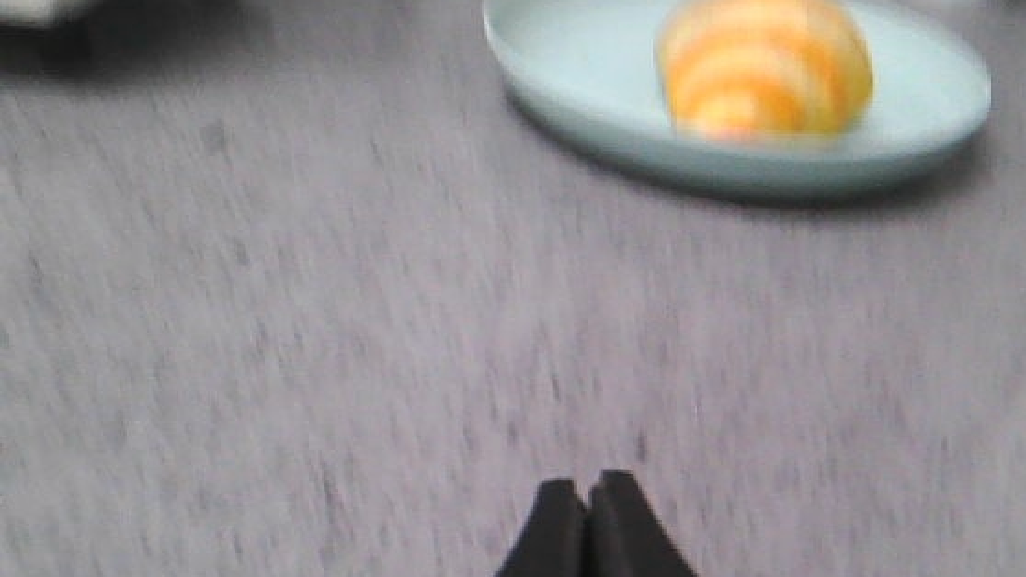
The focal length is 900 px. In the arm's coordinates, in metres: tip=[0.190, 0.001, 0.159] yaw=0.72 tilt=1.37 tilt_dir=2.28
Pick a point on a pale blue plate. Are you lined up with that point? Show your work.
Pale blue plate: pixel (574, 24)
Going straight down, the gripper lands: below the image
Gap right in the image ≈ -0.003 m
Gap up in the image ≈ 0.351 m
Image right, in the arm's axes = (cos(yaw), sin(yaw)) = (cos(0.72), sin(0.72)) = (0.752, 0.659)
Image up, in the arm's axes = (-sin(yaw), cos(yaw)) = (-0.659, 0.752)
Move = gap right × image right + gap up × image up = -0.003 × (0.752, 0.659) + 0.351 × (-0.659, 0.752) = (-0.234, 0.262) m
Target = tip + move = (0.190, 0.001) + (-0.234, 0.262) = (-0.044, 0.263) m
Length of the move = √((-0.234)² + 0.262²) = 0.351 m
Lined up (within 0.02 m)? 0.351 ≥ 0.02, so no
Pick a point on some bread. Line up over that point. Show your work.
Bread: pixel (762, 56)
Going straight down, the gripper lands: below the image
Gap right in the image ≈ 0.063 m
Gap up in the image ≈ 0.237 m
Image right, in the arm's axes = (cos(yaw), sin(yaw)) = (cos(0.72), sin(0.72)) = (0.752, 0.659)
Image up, in the arm's axes = (-sin(yaw), cos(yaw)) = (-0.659, 0.752)
Move = gap right × image right + gap up × image up = 0.063 × (0.752, 0.659) + 0.237 × (-0.659, 0.752) = (-0.109, 0.220) m
Target = tip + move = (0.190, 0.001) + (-0.109, 0.220) = (0.081, 0.221) m
Length of the move = √((-0.109)² + 0.220²) = 0.246 m
Lined up before the move (within 0.02 m)? 0.246 ≥ 0.02, so no
